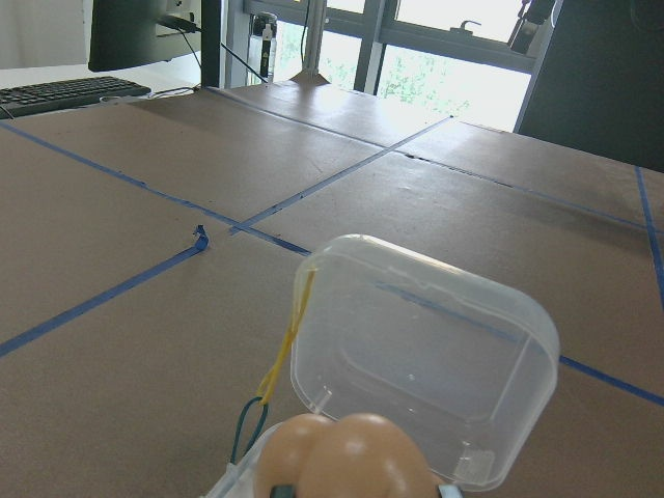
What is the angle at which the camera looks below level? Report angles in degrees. 28°
